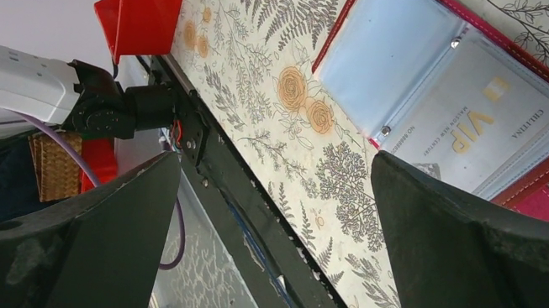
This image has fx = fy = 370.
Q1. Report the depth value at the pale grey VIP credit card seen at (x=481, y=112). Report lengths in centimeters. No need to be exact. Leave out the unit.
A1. 18

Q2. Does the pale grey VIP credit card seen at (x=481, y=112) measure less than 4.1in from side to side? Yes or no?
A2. Yes

